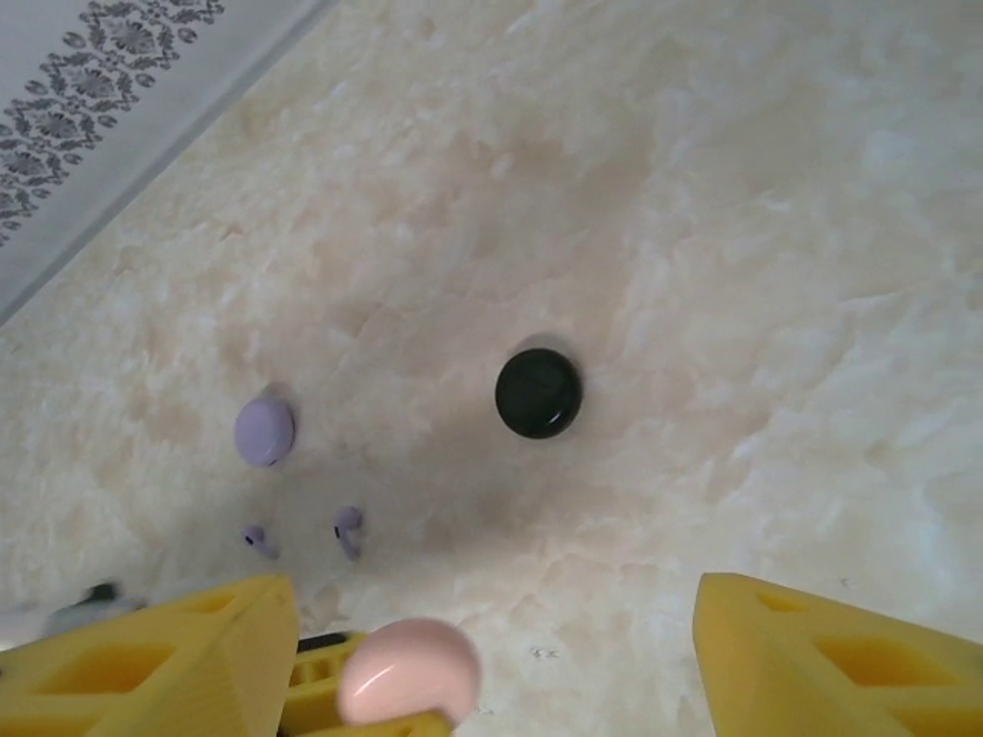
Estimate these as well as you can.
how far ahead of the gripper tips is the lilac earbud at pixel (349, 515) along its axis
Measure in inches. Roughly is fine.
=> About 10 inches.
Is the lilac earbud at pixel (349, 515) left or right of the gripper, and by how much, in inches? Roughly is fine.
=> My estimate is 4 inches to the left.
